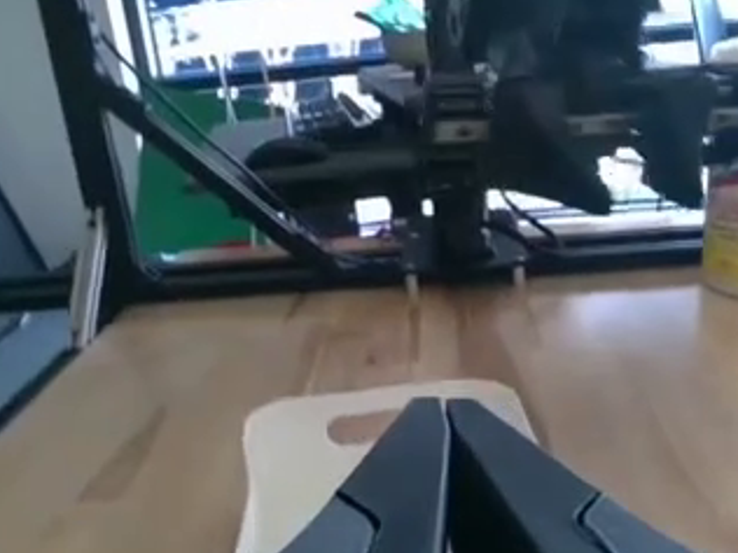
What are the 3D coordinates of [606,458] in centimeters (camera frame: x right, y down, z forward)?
(14.5, 11.1, 46.0)

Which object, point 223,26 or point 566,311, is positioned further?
point 223,26

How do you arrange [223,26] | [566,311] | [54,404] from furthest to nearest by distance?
[223,26] > [566,311] > [54,404]

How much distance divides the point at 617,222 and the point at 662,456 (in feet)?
1.388

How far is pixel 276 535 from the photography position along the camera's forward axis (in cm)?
38.2

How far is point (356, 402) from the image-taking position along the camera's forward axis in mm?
403

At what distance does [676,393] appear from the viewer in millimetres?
524

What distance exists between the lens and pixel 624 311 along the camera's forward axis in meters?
0.666

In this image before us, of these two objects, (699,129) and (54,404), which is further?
(54,404)

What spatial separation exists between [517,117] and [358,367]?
28.7 centimetres

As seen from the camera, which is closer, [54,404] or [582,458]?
[582,458]

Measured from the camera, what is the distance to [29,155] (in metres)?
3.402

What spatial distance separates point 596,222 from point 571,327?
0.232m

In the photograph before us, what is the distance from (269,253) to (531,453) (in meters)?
0.795

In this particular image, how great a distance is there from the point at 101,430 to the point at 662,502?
38.9cm

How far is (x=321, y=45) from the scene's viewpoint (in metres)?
3.605

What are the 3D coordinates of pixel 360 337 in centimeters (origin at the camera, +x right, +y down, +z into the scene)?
(-0.7, 5.4, 67.3)

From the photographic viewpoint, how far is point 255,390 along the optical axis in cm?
59.9

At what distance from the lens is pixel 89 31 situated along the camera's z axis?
2.399 ft

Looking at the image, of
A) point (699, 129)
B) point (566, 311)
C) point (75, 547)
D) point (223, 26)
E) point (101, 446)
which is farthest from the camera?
point (223, 26)

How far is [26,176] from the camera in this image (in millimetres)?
3425

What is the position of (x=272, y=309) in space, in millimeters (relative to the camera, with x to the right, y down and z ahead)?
(-96, 33, 768)

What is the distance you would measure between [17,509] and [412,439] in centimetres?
46.3
